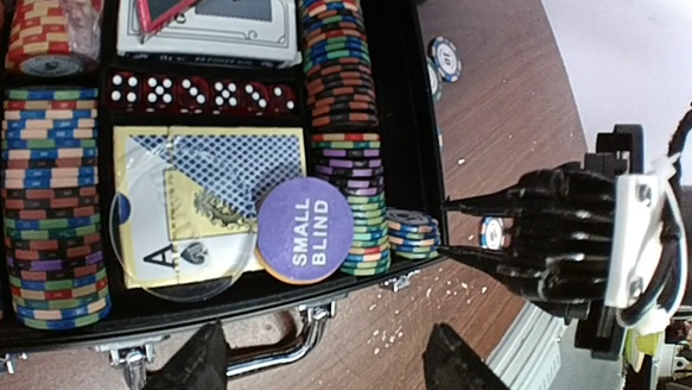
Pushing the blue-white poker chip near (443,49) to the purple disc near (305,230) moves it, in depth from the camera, closer
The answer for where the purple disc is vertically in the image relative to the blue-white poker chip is down.
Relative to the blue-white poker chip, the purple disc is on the left in the image.
